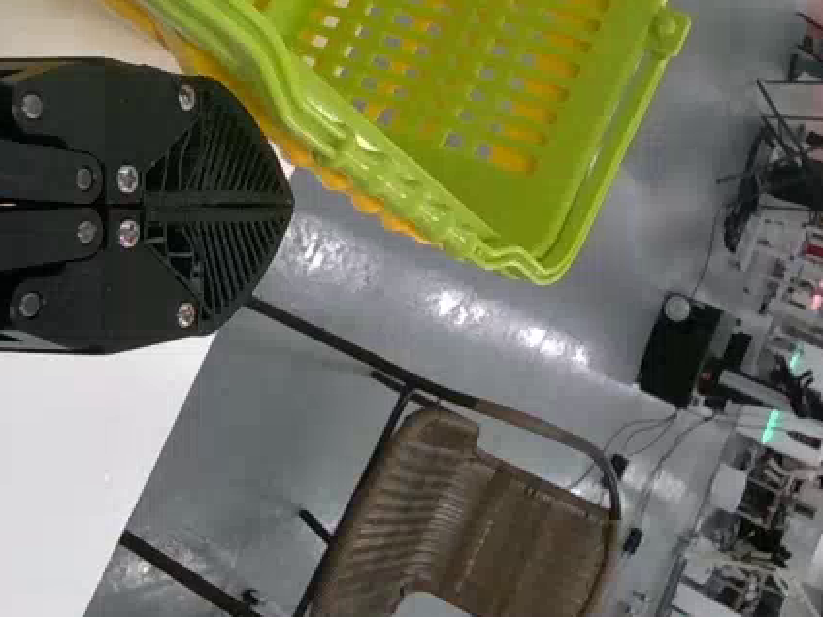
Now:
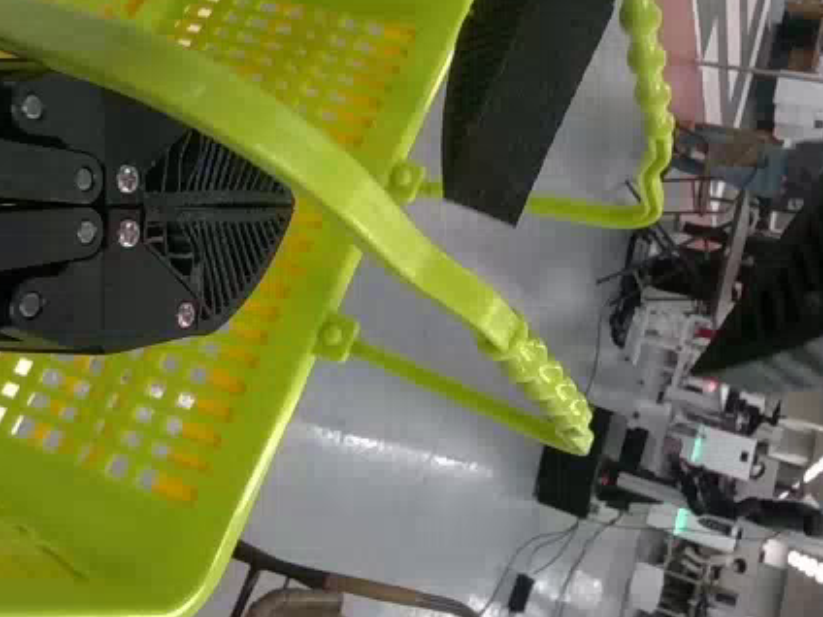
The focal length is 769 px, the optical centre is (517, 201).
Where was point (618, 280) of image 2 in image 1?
[736, 182]
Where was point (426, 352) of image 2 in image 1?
hidden
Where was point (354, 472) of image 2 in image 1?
[480, 331]
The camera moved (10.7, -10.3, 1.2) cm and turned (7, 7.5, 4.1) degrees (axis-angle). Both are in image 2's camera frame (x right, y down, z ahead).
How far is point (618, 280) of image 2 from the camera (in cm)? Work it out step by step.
In image 1: (736, 182)
Lens distortion: small
Without the rotation = (736, 182) rotated by (-7, -7.5, -4.1) degrees = (632, 264)
Disparity in y = 264 - 280 = -16 px
Pixels from centre = 264 - 201 = 63 px
Depth = (focal length · move down - pixels from centre · move ahead) / disparity = (769 · (-10.3) - 63 · 1.2) / (-16) = (-7920.7 - 75.6) / (-16) = -7996.3 / (-16) = 499.8 cm
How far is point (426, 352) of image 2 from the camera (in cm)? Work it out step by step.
In image 1: hidden, so can't triangulate
Depth by eye ≈ 261.0 cm
